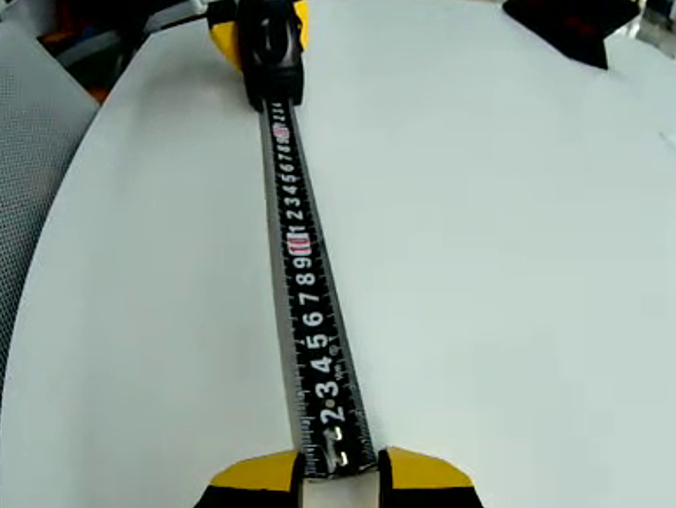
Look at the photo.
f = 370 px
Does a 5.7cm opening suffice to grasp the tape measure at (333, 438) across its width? yes
